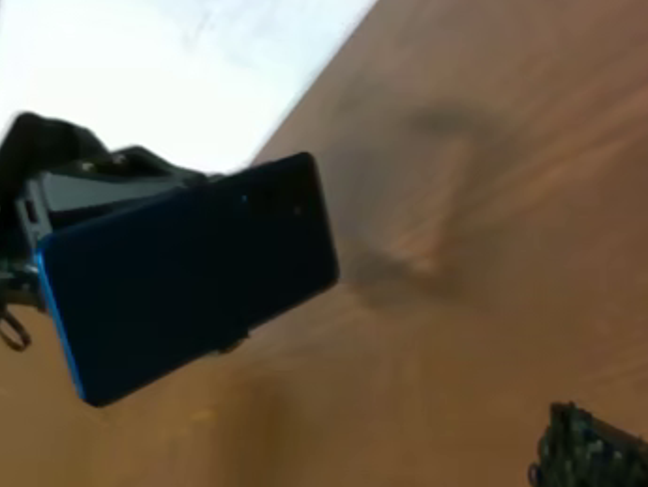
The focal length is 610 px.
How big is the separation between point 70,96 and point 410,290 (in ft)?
1.756

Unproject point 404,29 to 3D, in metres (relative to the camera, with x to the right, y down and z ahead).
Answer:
(0.064, -0.178, 0.529)

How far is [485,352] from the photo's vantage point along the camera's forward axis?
12.22 inches

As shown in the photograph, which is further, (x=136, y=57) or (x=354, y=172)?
(x=136, y=57)

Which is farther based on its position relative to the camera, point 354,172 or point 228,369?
point 228,369

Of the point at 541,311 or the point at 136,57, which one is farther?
the point at 136,57

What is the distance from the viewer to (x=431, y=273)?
0.371 meters

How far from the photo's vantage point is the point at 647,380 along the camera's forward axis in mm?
238

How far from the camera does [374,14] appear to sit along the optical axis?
1.966 ft

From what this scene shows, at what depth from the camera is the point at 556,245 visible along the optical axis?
0.299 m

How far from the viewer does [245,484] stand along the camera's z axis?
1.550 ft

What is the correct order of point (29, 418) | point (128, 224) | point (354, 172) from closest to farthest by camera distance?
point (128, 224) → point (354, 172) → point (29, 418)

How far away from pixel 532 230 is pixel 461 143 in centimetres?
9.8

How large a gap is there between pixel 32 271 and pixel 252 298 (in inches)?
4.86

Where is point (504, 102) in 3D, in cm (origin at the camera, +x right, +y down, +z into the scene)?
(10.0, -8.1, 37.4)

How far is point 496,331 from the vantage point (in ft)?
1.015

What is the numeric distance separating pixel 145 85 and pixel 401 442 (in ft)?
1.728

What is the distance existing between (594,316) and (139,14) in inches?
21.13

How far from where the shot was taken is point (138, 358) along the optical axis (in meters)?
0.247

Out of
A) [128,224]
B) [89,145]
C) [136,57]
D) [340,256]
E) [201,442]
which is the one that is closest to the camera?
[128,224]

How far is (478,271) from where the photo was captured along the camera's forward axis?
336 mm

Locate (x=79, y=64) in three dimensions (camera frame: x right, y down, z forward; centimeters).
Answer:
(-28.3, -20.9, 67.4)

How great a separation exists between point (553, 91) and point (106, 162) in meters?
0.233
